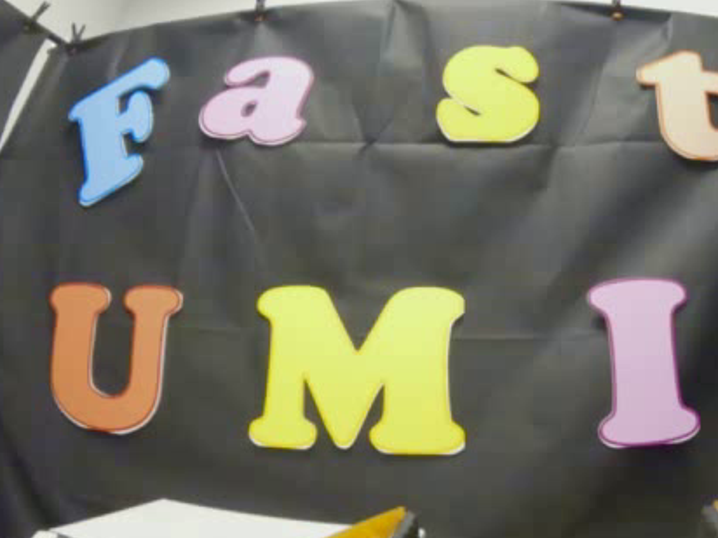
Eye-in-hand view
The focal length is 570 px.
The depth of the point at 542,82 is 102 cm.
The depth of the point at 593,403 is 82 cm.
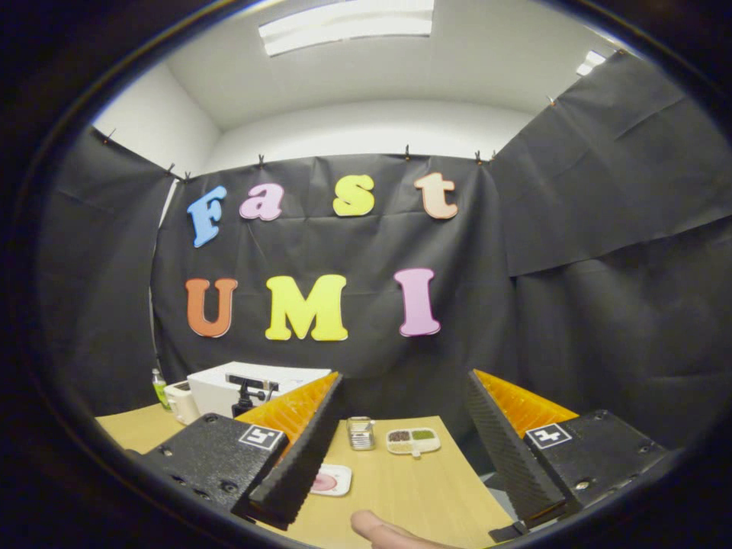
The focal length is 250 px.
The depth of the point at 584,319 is 57 cm.
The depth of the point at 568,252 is 66 cm.
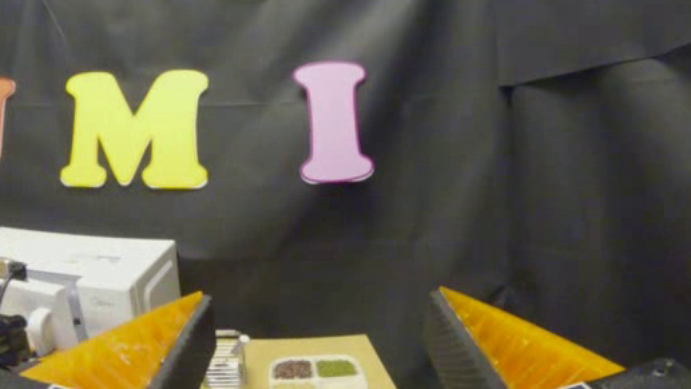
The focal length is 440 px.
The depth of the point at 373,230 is 105 cm.
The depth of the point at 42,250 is 67 cm.
